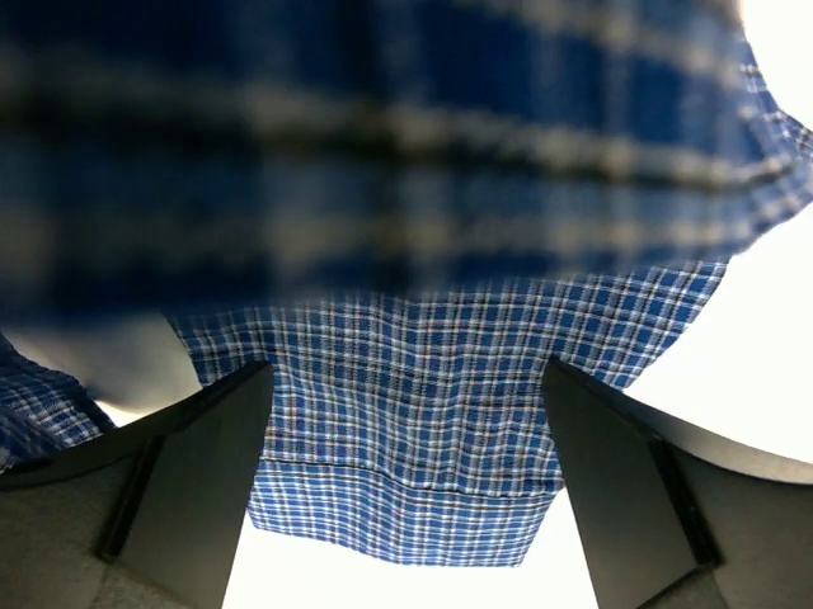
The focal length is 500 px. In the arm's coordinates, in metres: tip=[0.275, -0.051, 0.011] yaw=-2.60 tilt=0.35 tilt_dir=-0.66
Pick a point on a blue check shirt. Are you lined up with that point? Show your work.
Blue check shirt: at (418, 381)
Going straight down, the gripper lands at: (408, 360)
Gap right in the image ≈ 0.003 m
Gap up in the image ≈ -0.007 m
Image right, in the arm's axes = (cos(yaw), sin(yaw)) = (cos(-2.60), sin(-2.60)) = (-0.857, -0.516)
Image up, in the arm's axes = (-sin(yaw), cos(yaw)) = (0.516, -0.857)
Move = gap right · image right + gap up · image up = 0.003 · (-0.857, -0.516) + (-0.007) · (0.516, -0.857) = (-0.006, 0.004) m
Target = tip + move = (0.275, -0.051) + (-0.006, 0.004) = (0.269, -0.047) m
Length of the move = √((-0.006)² + 0.004²) = 0.007 m
Lined up (within 0.02 m)? 0.007 < 0.02, so yes
